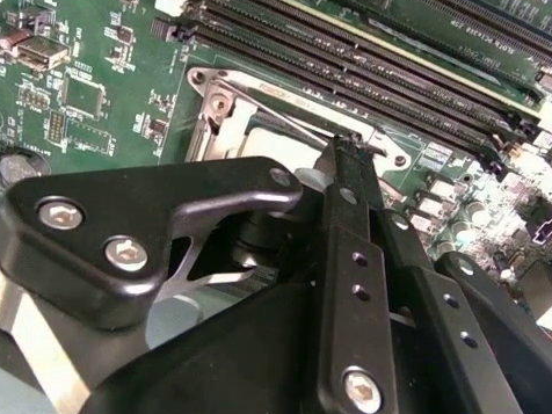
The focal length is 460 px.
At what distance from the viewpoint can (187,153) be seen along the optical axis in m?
0.214

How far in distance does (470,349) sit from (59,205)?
74 mm

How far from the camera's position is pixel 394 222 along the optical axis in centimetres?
12.2

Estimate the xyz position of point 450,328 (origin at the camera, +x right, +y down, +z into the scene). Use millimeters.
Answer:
(32, 22, 82)

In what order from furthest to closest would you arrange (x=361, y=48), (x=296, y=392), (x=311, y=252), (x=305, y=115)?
1. (x=305, y=115)
2. (x=361, y=48)
3. (x=311, y=252)
4. (x=296, y=392)

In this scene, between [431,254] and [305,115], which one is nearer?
[305,115]

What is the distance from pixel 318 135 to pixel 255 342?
0.135 metres

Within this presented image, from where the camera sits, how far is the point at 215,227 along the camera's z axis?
10.1 cm

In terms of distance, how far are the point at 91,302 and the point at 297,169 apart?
7.6 cm

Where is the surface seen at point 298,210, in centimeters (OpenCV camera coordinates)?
(0.6, 0.1, 11.4)

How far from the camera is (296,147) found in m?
0.199

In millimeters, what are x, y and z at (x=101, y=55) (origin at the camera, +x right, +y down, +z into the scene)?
(-72, -63, 194)

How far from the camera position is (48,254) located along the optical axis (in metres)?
0.069

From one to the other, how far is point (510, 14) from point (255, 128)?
0.108 m

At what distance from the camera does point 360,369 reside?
0.066 metres

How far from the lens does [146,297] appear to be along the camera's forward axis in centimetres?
7.2

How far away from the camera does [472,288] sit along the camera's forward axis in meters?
0.107

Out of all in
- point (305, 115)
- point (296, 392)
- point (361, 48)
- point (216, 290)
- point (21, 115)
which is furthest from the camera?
point (216, 290)

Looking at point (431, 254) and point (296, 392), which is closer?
point (296, 392)

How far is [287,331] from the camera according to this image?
0.078 metres

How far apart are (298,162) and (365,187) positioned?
7.1cm
